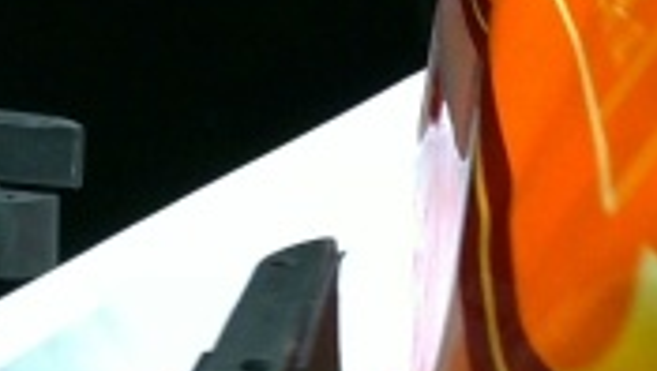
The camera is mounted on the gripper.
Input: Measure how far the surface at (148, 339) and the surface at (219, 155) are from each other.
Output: roughly 101.1 centimeters
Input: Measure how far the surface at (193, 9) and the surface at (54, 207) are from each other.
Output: roughly 94.8 centimeters
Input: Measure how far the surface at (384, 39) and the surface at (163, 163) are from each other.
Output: roughly 42.0 centimeters
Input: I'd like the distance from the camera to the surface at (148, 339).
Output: roughly 20.6 centimeters
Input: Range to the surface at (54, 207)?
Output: roughly 23.4 centimeters
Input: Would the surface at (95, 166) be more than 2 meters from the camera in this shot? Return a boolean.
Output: false
